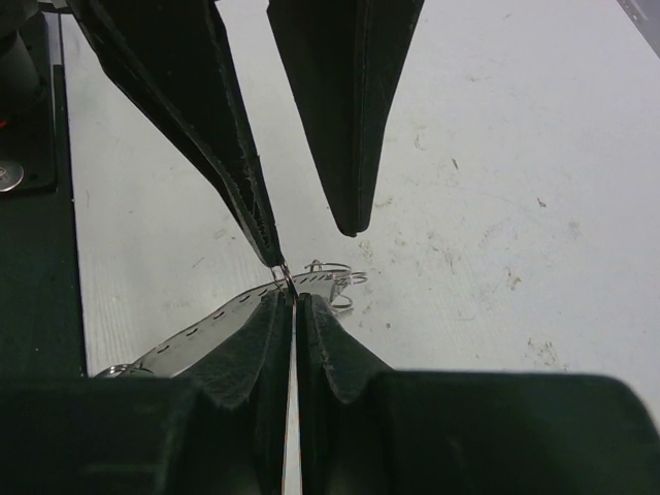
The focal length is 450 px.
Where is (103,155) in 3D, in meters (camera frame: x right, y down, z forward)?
(-0.192, -0.078, 0.367)

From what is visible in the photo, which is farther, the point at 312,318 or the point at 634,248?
the point at 634,248

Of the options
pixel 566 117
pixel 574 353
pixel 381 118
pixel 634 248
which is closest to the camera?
pixel 381 118

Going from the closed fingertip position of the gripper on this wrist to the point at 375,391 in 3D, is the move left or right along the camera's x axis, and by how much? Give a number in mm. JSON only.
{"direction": "right", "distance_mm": 16}

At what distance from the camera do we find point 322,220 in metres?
0.387

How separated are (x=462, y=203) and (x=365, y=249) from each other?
112 mm

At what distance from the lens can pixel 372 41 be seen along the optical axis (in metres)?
0.095

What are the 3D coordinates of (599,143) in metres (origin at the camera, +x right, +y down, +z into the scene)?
(0.296, -0.114, 0.507)

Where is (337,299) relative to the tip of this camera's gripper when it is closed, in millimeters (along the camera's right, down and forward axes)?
(18, 24, 212)

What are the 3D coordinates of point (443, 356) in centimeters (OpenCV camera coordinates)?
(9.0, 8.6, 36.0)

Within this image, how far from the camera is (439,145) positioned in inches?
17.85

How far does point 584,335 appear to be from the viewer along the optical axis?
39.7cm

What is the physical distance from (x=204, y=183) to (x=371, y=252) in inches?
6.07

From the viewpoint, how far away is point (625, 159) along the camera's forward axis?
505mm

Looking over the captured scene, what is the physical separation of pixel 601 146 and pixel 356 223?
482mm

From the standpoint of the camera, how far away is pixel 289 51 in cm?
12.1

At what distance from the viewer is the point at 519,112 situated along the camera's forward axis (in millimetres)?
499

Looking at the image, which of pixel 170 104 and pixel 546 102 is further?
pixel 546 102

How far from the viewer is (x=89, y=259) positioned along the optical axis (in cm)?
32.8

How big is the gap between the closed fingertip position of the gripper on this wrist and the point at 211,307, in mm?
202

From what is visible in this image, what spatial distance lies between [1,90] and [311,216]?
26.3 centimetres

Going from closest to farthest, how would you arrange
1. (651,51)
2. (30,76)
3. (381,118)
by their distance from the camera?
1. (381,118)
2. (30,76)
3. (651,51)

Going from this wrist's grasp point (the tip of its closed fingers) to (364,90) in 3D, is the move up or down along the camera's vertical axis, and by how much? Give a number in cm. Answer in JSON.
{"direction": "up", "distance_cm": 5.4}

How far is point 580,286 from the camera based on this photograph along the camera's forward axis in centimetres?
41.9

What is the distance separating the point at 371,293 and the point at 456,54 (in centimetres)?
31.9

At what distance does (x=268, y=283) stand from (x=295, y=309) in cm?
21.9
